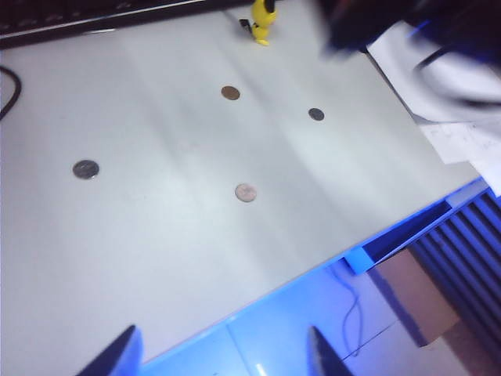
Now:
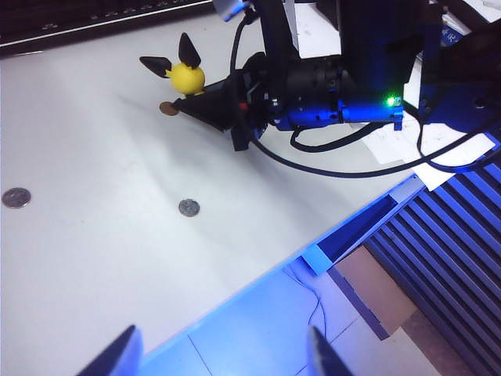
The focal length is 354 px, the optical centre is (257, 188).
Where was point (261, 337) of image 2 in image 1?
[294, 329]
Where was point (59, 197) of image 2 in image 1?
[124, 172]
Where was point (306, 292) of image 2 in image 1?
[343, 291]
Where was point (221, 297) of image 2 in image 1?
[273, 285]
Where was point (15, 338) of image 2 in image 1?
[78, 303]
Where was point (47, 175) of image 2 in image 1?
[114, 151]
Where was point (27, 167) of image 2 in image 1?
[97, 141]
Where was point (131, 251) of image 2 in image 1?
[188, 230]
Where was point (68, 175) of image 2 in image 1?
[133, 152]
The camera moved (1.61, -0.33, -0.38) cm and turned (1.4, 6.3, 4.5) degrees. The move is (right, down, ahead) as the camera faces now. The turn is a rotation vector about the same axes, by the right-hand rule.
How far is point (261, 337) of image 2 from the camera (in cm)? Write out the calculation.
Match in image 1: (294, 329)
Lens distortion: small
With the camera's turn undone = (294, 329) rotated by (-1.4, -6.3, -4.5) degrees = (266, 336)
Shift in x = 266 - 261 = 5 px, too small to triangulate
Depth ~ 106.9 cm
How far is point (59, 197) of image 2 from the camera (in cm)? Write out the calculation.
Match in image 1: (124, 172)
Lens distortion: small
With the camera's turn undone = (124, 172) rotated by (-1.4, -6.3, -4.5) degrees = (77, 193)
Shift in x = 77 - 59 = 18 px
Pixels from centre = 77 - 257 = -180 px
Depth = (focal length * move right - pixels from centre * move ahead) / shift = (354 * 1.61 - (-180) * (-0.38)) / 18 = (569.94 - 68.4) / 18 = 501.54 / 18 = 27.9 cm
